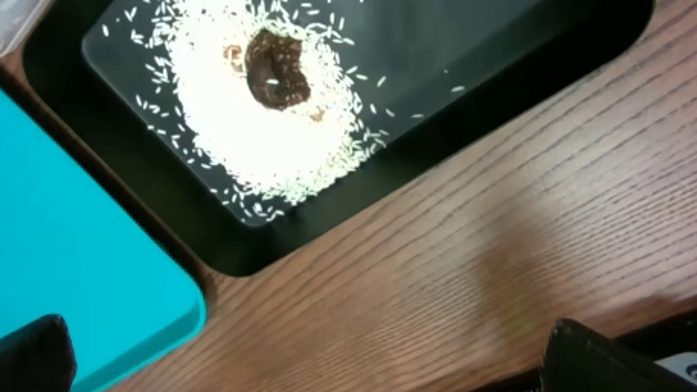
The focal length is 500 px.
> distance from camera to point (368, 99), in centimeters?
27.5 centimeters.
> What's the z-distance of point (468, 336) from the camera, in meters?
0.360 meters.
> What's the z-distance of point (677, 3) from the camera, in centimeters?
23.1 centimeters.
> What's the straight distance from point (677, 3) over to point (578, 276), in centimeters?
16.2 centimeters.
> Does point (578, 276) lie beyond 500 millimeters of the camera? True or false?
False.
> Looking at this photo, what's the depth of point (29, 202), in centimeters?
36.3 centimeters.
